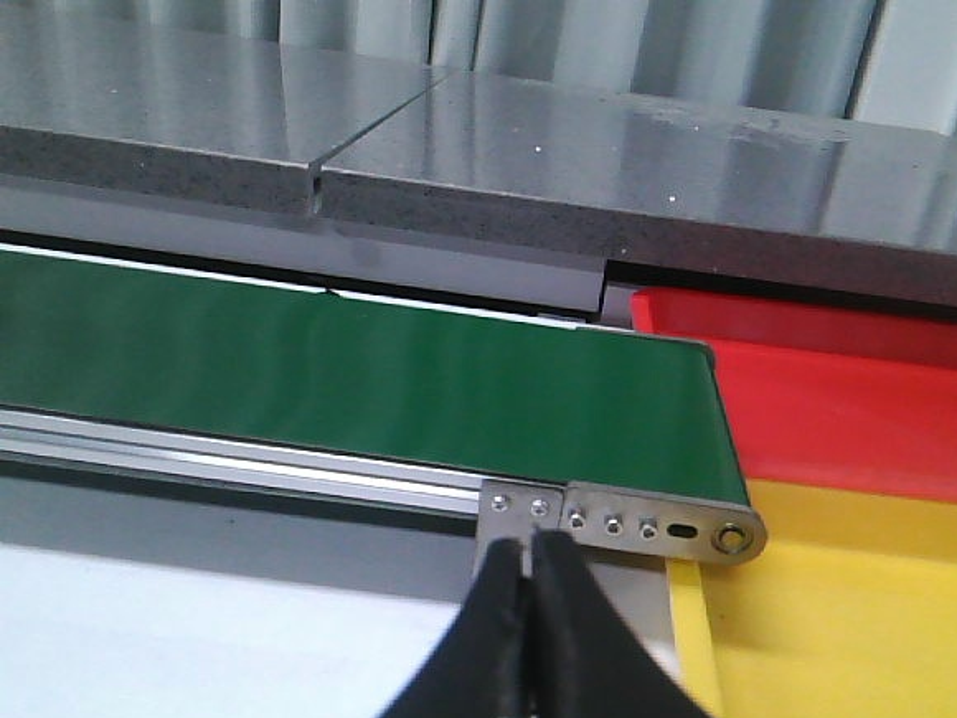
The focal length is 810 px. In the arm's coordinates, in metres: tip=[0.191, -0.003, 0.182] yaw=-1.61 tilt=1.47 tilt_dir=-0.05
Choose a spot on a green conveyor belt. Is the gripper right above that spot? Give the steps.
Green conveyor belt: at (104, 342)
Spot straight below the gripper: below the picture
Error right in the picture ~ -0.191 m
Error up in the picture ~ 0.261 m
Picture right, in the arm's axes = (cos(yaw), sin(yaw)) = (cos(-1.61), sin(-1.61)) = (-0.039, -0.999)
Picture up, in the arm's axes = (-sin(yaw), cos(yaw)) = (0.999, -0.039)
Move = error right * picture right + error up * picture up = -0.191 * (-0.039, -0.999) + 0.261 * (0.999, -0.039) = (0.268, 0.181) m
Target = tip + move = (0.191, -0.003) + (0.268, 0.181) = (0.459, 0.178) m
Length of the move = sqrt(0.268**2 + 0.181**2) = 0.323 m
Lined up (within 0.02 m)? 0.323 >= 0.02, so no
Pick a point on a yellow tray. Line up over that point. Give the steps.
Yellow tray: at (878, 652)
Spot straight below the gripper: below the picture
Error right in the picture ~ 0.165 m
Error up in the picture ~ 0.175 m
Picture right, in the arm's axes = (cos(yaw), sin(yaw)) = (cos(-1.61), sin(-1.61)) = (-0.039, -0.999)
Picture up, in the arm's axes = (-sin(yaw), cos(yaw)) = (0.999, -0.039)
Move = error right * picture right + error up * picture up = 0.165 * (-0.039, -0.999) + 0.175 * (0.999, -0.039) = (0.168, -0.172) m
Target = tip + move = (0.191, -0.003) + (0.168, -0.172) = (0.359, -0.175) m
Length of the move = sqrt(0.168**2 + (-0.172)**2) = 0.240 m
Already lined up (within 0.02 m)? 0.240 >= 0.02, so no
